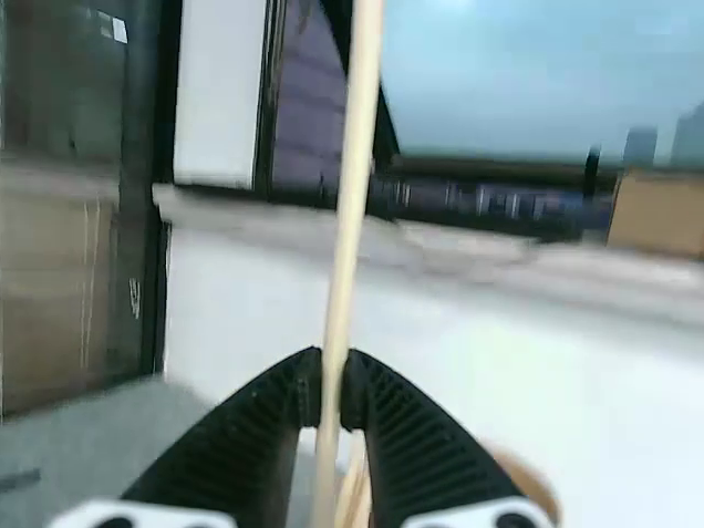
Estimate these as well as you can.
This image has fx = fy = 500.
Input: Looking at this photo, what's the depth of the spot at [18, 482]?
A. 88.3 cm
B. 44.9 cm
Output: B. 44.9 cm
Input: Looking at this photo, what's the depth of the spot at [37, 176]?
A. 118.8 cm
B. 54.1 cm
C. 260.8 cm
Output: B. 54.1 cm
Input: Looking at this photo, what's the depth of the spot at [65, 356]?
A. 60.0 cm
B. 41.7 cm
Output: A. 60.0 cm
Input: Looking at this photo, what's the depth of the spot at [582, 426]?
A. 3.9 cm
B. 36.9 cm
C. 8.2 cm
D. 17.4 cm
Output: B. 36.9 cm
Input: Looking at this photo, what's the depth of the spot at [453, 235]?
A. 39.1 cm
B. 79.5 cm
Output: A. 39.1 cm
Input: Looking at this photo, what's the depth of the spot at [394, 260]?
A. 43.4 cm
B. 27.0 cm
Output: A. 43.4 cm
